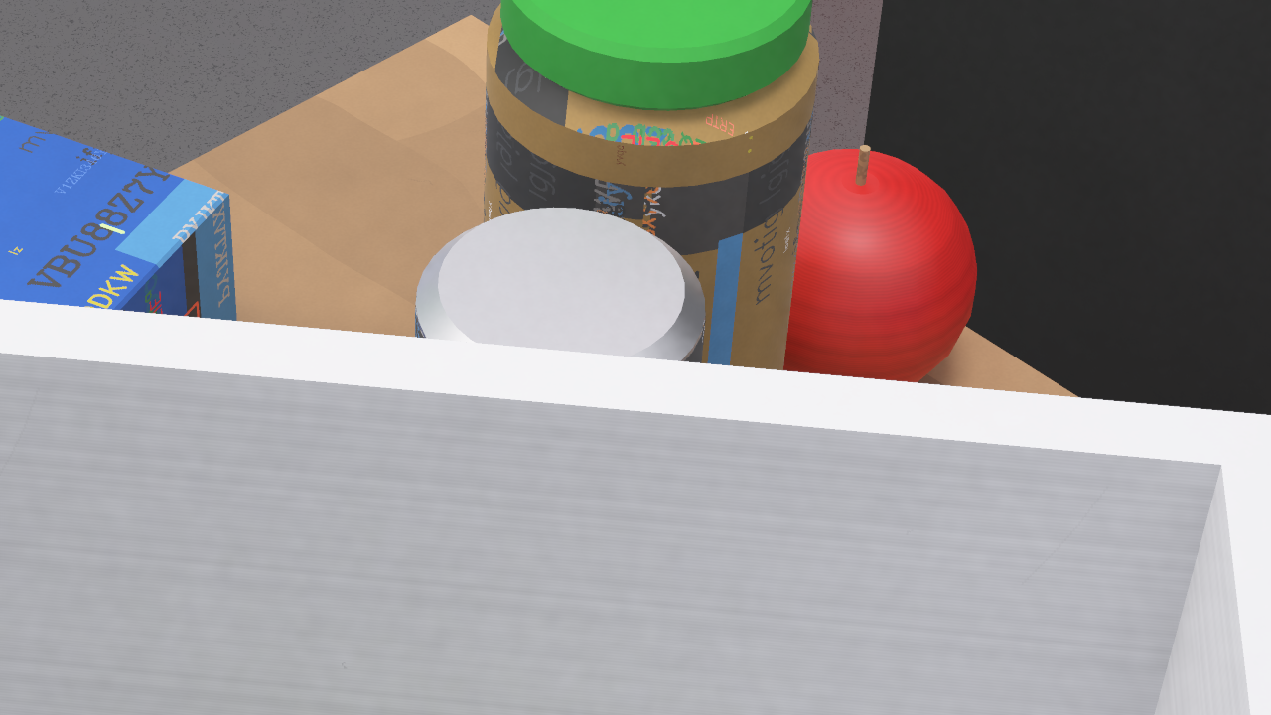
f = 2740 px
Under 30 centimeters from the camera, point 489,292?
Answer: nope
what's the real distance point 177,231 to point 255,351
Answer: The distance is about 18.1 centimeters.
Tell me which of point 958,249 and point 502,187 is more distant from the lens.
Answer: I'd go with point 958,249.
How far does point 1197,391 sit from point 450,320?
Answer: Best guess: 52.6 centimeters.
